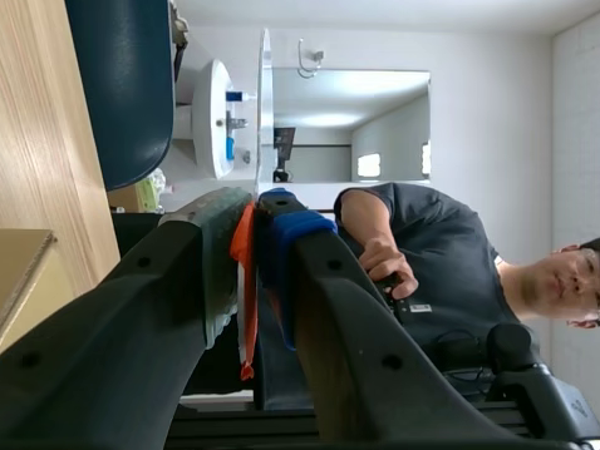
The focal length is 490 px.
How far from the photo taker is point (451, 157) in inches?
102.07

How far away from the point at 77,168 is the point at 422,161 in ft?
7.766

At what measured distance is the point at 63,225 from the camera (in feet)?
1.416

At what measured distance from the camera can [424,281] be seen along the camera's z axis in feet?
3.507

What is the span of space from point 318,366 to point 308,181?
118.61 inches

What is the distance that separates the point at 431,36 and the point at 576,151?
3.065 feet

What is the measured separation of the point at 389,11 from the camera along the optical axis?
2.302m

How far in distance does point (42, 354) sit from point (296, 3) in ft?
7.919

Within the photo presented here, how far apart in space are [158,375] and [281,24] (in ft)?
8.583

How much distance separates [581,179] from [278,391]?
2.084m

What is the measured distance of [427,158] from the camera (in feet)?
8.511

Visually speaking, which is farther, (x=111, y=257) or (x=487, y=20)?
(x=487, y=20)

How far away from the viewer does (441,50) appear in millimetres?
2533

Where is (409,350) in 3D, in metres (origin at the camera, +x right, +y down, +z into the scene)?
(0.015, 0.017, 0.068)

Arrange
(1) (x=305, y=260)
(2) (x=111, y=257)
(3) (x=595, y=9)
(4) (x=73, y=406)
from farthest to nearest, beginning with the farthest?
(3) (x=595, y=9)
(2) (x=111, y=257)
(1) (x=305, y=260)
(4) (x=73, y=406)

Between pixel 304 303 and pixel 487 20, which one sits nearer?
pixel 304 303

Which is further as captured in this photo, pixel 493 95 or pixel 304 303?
pixel 493 95

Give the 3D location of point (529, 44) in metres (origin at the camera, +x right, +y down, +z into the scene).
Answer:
(1.218, -0.960, 2.534)

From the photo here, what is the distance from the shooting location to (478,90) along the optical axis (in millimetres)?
2558

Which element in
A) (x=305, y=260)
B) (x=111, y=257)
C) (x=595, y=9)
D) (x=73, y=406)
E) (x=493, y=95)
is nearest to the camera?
(x=73, y=406)

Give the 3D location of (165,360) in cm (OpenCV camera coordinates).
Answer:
(-2.4, 2.4, 8.9)

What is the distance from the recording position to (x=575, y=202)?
242.6 cm

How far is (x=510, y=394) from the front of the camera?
898 millimetres
